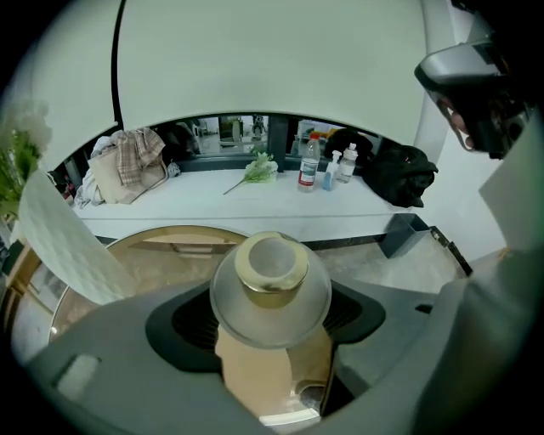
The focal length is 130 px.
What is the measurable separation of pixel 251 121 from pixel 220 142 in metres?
0.257

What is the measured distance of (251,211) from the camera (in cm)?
46.6

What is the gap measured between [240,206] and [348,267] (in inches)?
27.72

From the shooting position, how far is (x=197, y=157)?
69.8 centimetres

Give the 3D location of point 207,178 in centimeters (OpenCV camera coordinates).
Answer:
(-31.9, -18.3, 59.2)

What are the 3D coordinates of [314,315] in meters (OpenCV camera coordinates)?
(0.030, 0.071, 0.074)

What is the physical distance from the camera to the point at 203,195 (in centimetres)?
48.3

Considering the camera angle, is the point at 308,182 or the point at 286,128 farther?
the point at 286,128

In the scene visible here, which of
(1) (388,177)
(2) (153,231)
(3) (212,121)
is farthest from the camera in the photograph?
(3) (212,121)

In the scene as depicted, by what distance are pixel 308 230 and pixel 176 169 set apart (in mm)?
776

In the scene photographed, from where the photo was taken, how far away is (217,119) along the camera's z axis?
635mm

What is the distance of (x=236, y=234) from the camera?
251 mm

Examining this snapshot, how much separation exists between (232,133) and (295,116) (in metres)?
0.440

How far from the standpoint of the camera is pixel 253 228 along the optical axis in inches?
19.48

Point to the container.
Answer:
(270, 288)

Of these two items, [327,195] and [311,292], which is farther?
[327,195]

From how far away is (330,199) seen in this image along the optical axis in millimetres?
519

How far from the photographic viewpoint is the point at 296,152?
30.52 inches
